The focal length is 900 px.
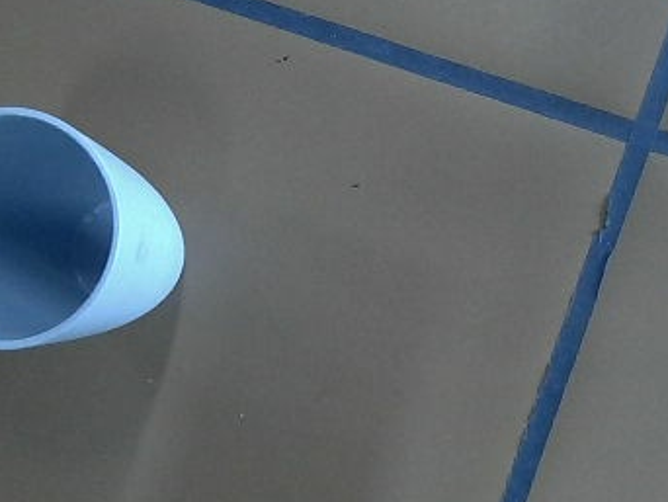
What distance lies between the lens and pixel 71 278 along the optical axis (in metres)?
0.41

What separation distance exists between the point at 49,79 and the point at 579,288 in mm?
252

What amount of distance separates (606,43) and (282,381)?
0.20m

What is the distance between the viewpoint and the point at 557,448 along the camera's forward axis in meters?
0.37

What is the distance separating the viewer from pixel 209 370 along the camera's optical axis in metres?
0.40

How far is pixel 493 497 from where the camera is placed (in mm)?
375

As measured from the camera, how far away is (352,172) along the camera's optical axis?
396 millimetres

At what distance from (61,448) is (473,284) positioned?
194 millimetres

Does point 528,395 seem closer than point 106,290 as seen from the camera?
No

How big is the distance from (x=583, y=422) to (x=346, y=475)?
10.3 centimetres

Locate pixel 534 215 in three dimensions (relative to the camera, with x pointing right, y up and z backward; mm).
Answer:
(86, 15, -382)

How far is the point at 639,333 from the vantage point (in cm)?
37.2

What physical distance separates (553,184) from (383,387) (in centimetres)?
11.4

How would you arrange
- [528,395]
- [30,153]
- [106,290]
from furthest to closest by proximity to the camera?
[528,395] → [30,153] → [106,290]

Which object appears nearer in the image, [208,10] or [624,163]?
[624,163]

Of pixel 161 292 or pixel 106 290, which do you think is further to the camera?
pixel 161 292

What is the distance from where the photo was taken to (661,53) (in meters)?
0.38

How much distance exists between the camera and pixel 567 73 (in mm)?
385

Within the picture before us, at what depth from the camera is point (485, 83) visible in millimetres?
390

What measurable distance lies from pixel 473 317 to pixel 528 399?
42 mm

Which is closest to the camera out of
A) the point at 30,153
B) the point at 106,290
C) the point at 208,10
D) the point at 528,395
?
the point at 106,290

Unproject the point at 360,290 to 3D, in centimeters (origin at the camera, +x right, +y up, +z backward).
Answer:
(1.1, -1.7, -39.1)

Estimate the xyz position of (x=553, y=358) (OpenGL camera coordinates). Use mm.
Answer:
(93, -46, -376)
